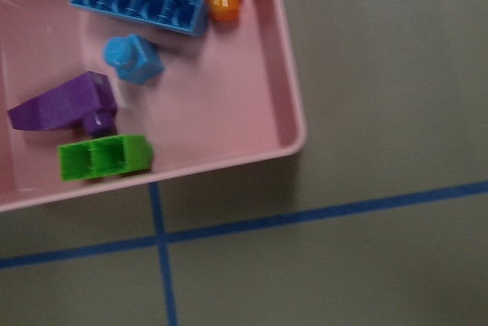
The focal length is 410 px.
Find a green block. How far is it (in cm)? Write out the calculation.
Position in the image: (117, 154)
Opposite edges: (102, 137), (108, 174)
Apparent size = √((108 - 102)² + (174 - 137)²) = 37 px
True size ≈ 3.3 cm
Depth = focal length × true size / apparent size = 410 × 3.3 / 37 = 36.6 cm
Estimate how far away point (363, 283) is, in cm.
35.2
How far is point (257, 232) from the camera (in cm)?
37.3
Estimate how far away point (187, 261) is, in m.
0.38
